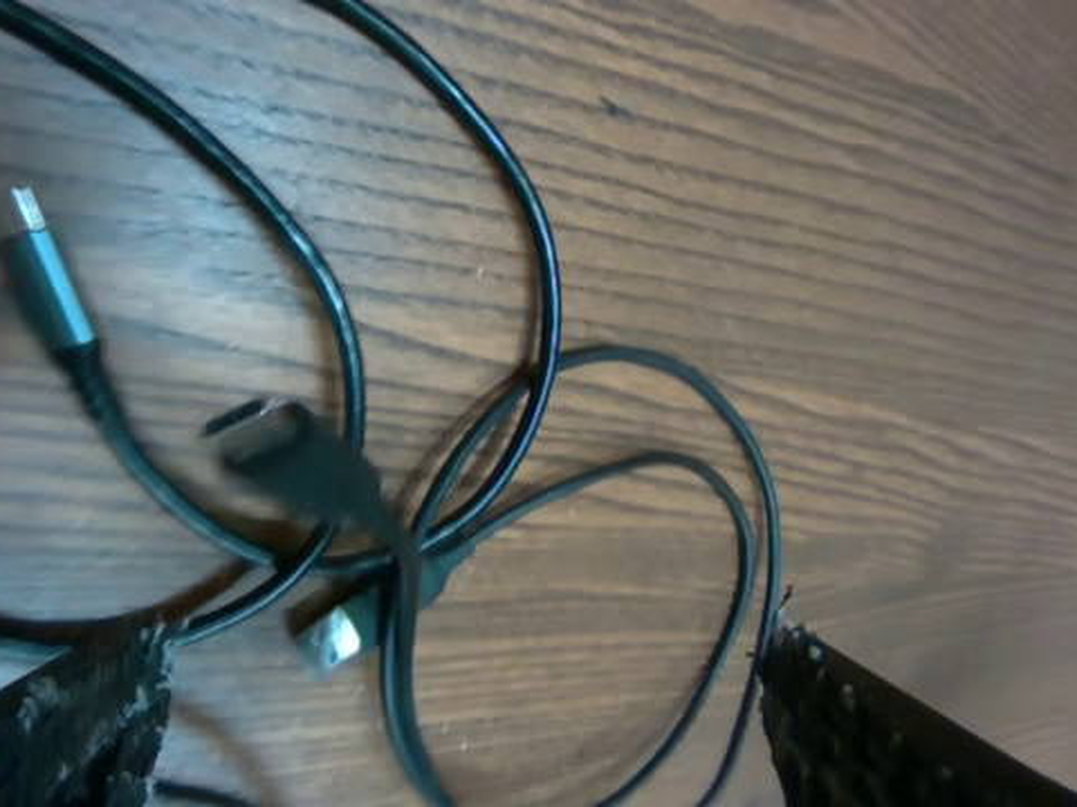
**Question:** What gripper opening do I need for the silver-tipped plug seen at x=30, y=256? Reply in plain English.
**Answer:** The silver-tipped plug seen at x=30, y=256 is roughly 1.1 cm across.

**Question:** Could you tell me how long the silver-tipped plug seen at x=30, y=256 is in the real world? Reply in plain English.
**Answer:** Measured end to end, the silver-tipped plug seen at x=30, y=256 is approximately 2.8 cm.

